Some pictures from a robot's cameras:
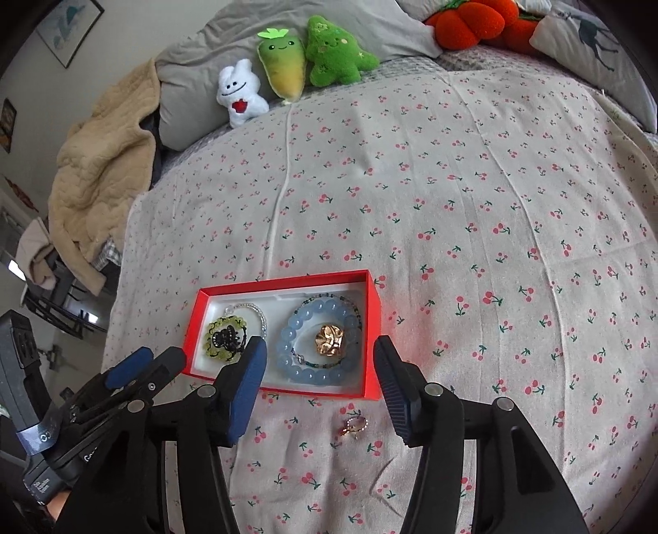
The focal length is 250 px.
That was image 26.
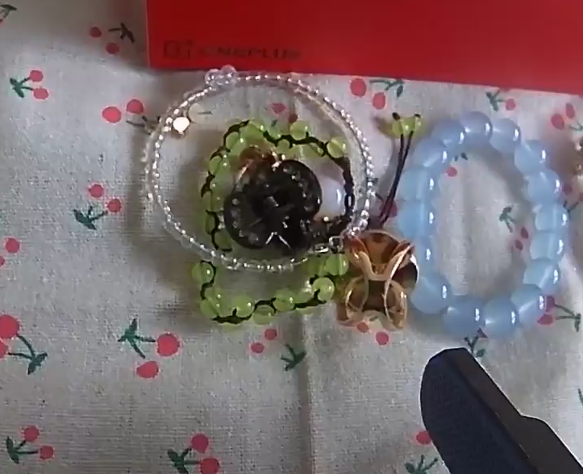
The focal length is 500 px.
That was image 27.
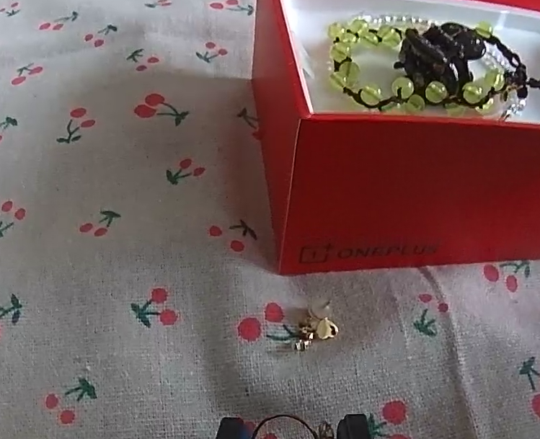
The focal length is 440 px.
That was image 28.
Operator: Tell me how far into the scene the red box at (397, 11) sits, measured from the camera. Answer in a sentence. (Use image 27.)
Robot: Looking through the camera, the red box at (397, 11) is about 153 mm away.
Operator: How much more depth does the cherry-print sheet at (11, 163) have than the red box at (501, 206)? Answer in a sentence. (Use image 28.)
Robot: The front-to-back separation from the red box at (501, 206) back to the cherry-print sheet at (11, 163) is 32 mm.
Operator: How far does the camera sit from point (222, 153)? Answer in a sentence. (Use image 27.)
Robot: Point (222, 153) appears at a camera distance of 162 mm.
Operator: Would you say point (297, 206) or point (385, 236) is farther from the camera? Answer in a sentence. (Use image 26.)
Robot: Given point (297, 206) and point (385, 236), the farther one from the lens is point (297, 206).
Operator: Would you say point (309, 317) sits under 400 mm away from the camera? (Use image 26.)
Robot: yes
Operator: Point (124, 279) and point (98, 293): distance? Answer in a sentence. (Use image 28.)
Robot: The 3D distance between point (124, 279) and point (98, 293) comes to 8 mm.
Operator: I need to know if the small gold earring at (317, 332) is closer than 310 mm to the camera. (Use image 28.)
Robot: yes
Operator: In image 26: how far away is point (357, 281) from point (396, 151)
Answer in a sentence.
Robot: A string stretched from point (396, 151) to point (357, 281) would measure 209 mm.
